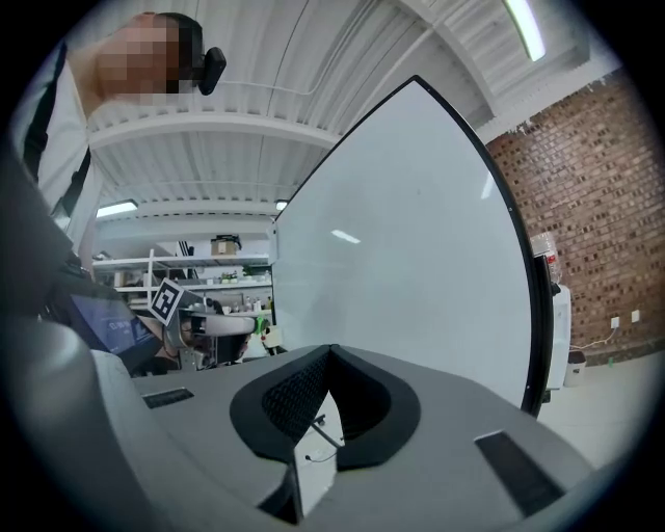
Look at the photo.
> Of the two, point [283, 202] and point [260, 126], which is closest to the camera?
point [260, 126]
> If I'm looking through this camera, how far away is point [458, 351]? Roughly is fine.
1 foot
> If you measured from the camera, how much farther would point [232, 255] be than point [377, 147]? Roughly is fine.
7 feet
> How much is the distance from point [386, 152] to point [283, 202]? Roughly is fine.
8 feet
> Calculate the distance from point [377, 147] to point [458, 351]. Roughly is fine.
2 feet
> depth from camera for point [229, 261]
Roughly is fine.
8 feet
